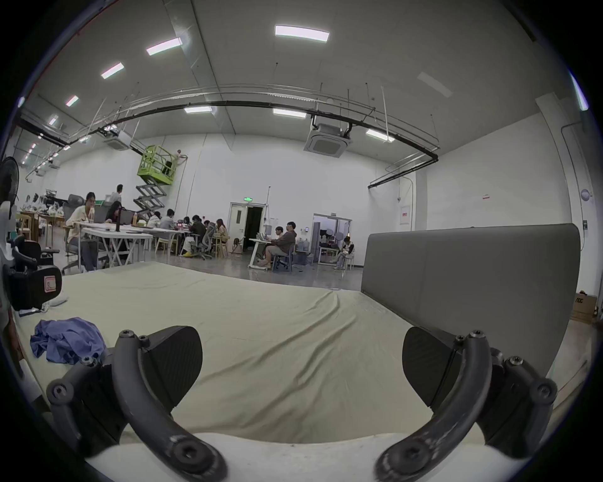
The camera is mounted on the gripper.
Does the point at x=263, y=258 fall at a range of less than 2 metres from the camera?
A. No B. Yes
A

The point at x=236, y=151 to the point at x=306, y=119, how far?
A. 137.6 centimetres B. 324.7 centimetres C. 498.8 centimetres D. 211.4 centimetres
B

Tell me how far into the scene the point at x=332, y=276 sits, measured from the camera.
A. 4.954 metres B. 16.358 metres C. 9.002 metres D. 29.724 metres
A

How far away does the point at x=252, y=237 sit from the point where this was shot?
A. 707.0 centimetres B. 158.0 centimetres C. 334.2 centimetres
A

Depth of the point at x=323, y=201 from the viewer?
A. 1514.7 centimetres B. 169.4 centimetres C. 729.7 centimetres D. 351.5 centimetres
C

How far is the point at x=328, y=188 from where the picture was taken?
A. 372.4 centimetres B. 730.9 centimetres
B

